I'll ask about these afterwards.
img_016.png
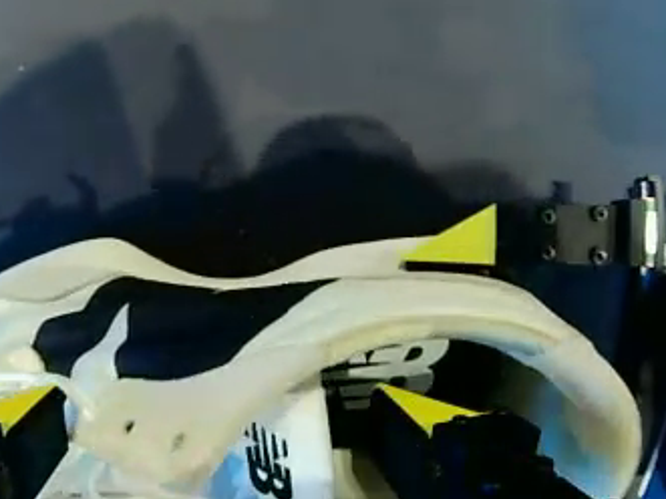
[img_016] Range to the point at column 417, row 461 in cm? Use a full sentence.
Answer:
The point at column 417, row 461 sits 8.5 cm from the camera.
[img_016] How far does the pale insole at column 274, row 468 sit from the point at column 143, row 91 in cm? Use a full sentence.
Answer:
The straight-line distance between the point at column 143, row 91 and the pale insole at column 274, row 468 is 15.6 cm.
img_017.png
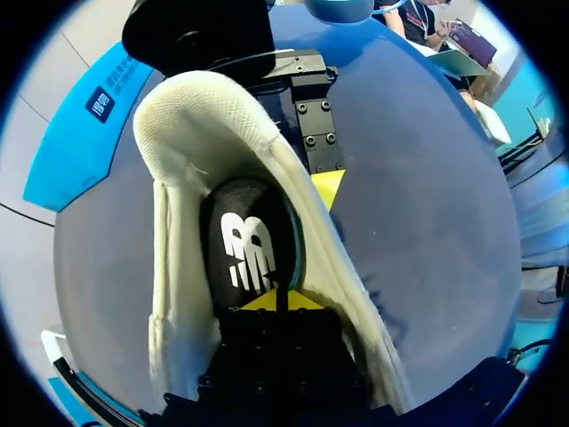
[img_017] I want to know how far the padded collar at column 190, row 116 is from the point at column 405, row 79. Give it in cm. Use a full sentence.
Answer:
The 3D distance between the padded collar at column 190, row 116 and the point at column 405, row 79 comes to 31.8 cm.
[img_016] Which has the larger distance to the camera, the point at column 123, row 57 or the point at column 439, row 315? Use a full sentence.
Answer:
Between the point at column 123, row 57 and the point at column 439, row 315, the object deeper in the scene is the point at column 123, row 57.
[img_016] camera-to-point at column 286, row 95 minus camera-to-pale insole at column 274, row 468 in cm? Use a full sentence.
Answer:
Relative to the camera, the point at column 286, row 95 is deeper than the pale insole at column 274, row 468 by 7.4 cm.
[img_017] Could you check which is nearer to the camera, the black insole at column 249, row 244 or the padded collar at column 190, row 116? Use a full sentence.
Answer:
The black insole at column 249, row 244 and the padded collar at column 190, row 116 differ in depth, and the closer of them is the padded collar.
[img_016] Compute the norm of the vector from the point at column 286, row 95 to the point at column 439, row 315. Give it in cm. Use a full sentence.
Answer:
Taking depth into account, the point at column 286, row 95 and the point at column 439, row 315 are 11.2 cm apart.
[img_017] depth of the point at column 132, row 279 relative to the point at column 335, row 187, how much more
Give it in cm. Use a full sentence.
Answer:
Depth-wise, the point at column 132, row 279 exceeds the point at column 335, row 187 by 4.6 cm.
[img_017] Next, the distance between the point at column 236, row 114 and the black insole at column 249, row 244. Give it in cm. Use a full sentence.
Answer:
The point at column 236, row 114 and the black insole at column 249, row 244 sit about 7.6 cm from each other.
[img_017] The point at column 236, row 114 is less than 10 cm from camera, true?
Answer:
yes
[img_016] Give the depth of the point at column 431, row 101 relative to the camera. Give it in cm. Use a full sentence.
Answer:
The scene depth at the point at column 431, row 101 is 17.9 cm.
